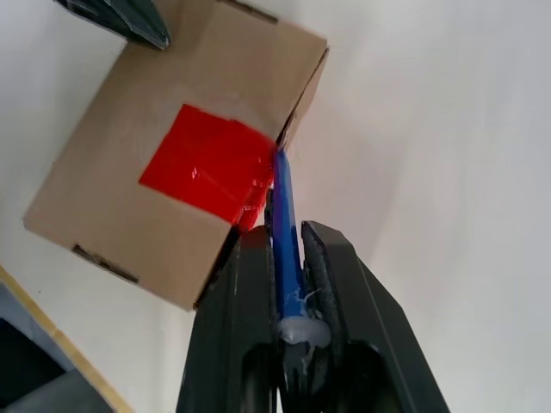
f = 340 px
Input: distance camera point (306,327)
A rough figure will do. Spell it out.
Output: Six centimetres.
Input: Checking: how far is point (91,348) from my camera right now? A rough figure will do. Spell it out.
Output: Twenty centimetres.
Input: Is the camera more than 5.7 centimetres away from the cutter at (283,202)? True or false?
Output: True.
